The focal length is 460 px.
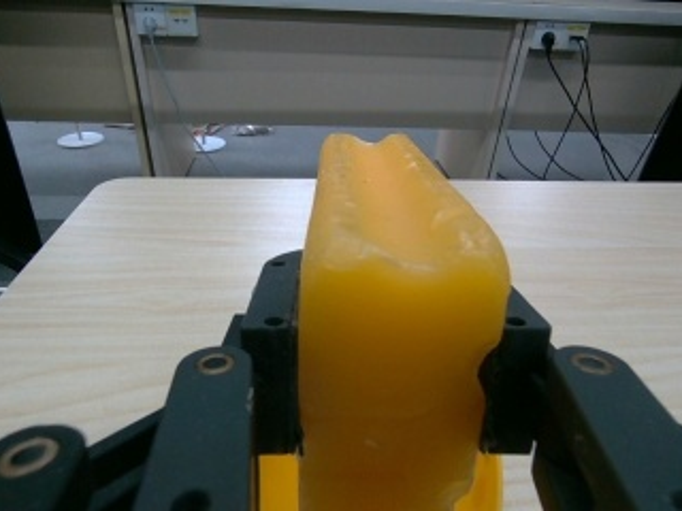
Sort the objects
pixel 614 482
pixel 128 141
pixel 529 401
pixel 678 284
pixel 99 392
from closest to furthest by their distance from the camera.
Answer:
pixel 614 482 → pixel 529 401 → pixel 99 392 → pixel 678 284 → pixel 128 141

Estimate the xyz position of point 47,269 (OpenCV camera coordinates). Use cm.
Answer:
(-17.8, 0.9, 27.8)

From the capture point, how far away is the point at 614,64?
1.378 metres

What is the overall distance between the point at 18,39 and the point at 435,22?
1158mm

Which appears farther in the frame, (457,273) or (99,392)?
(99,392)

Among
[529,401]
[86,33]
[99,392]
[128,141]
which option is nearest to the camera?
[529,401]

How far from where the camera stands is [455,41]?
1334mm

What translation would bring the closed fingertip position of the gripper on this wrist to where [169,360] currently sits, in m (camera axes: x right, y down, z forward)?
(-0.091, 0.043, 0.109)

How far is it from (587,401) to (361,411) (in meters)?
0.032

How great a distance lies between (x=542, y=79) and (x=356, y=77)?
1.852 ft

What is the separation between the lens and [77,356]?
221mm

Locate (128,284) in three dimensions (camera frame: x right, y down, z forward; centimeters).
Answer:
(-12.5, 1.7, 27.0)

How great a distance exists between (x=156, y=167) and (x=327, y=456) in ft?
5.091

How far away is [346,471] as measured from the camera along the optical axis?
3.09 inches

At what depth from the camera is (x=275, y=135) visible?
227.8 centimetres

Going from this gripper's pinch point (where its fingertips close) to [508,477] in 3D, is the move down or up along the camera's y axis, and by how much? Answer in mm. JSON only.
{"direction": "down", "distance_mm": 80}

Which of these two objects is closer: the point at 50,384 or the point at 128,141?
the point at 50,384

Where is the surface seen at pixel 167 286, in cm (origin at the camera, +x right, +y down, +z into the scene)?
(-10.2, 1.8, 27.1)

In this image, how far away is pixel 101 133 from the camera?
218.3 cm

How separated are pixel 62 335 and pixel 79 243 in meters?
0.092

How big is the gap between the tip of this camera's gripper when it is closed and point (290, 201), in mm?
269

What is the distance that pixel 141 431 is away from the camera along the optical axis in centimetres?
6.6

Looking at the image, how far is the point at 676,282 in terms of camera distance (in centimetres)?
30.6

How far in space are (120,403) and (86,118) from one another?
144.4cm

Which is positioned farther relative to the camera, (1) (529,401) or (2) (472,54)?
(2) (472,54)

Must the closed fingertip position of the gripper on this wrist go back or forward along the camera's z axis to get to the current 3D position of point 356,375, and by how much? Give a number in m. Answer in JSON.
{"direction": "back", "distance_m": 0.044}

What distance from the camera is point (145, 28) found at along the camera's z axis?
1251mm
